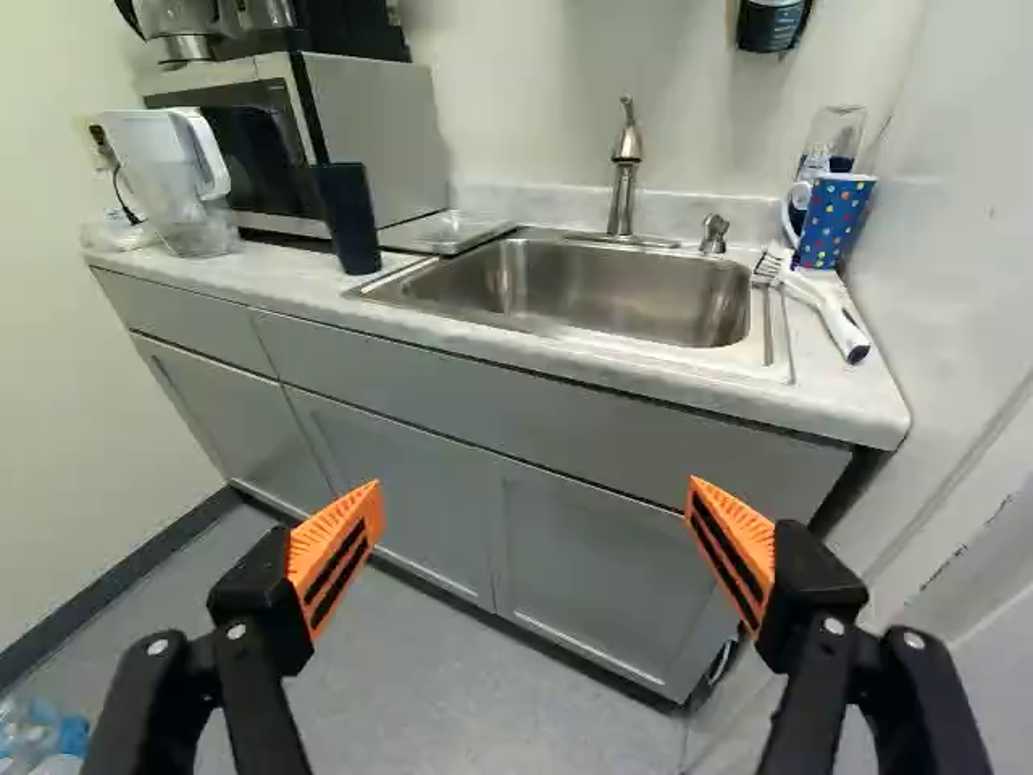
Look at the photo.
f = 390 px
how wide the dark cup is?
7.4 cm.
Out of the white-handled brush and the microwave, which one is the farther away?
The microwave.
the depth at the dark cup?
58.1 cm.
